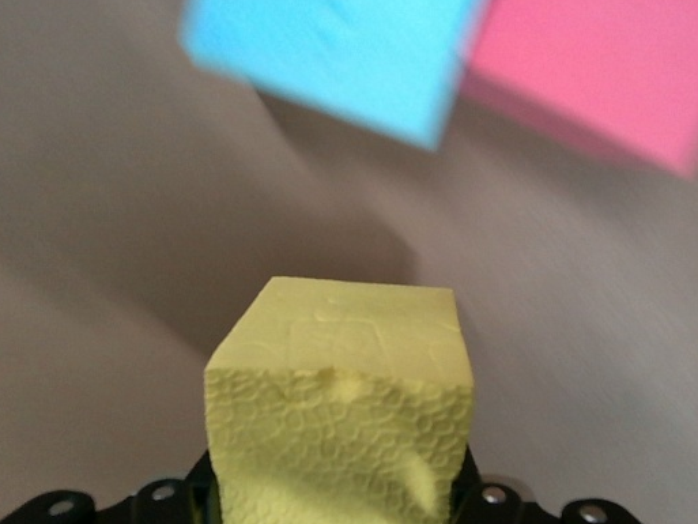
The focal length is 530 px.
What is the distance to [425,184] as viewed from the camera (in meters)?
0.183

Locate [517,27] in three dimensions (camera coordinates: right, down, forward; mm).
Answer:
(37, -51, 113)

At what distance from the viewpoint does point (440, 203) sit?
0.605ft

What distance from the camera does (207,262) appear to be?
196 mm

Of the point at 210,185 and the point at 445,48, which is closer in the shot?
the point at 445,48

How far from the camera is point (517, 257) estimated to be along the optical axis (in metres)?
0.187

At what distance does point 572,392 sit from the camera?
199 millimetres

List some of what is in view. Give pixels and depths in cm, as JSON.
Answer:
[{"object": "yellow block", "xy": [339, 434], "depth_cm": 11.9}]

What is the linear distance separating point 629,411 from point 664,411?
14mm

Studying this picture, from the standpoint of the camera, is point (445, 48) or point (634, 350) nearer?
point (445, 48)

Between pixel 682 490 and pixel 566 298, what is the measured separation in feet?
0.326

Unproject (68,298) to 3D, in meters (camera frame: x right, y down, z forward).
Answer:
(-0.106, 0.014, 0.204)

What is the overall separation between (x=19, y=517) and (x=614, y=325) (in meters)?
0.186

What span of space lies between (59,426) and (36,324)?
1.74 inches

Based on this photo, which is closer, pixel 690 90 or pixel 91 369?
pixel 690 90

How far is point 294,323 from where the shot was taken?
141 mm

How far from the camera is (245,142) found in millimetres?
184

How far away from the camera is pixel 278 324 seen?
14.0 cm
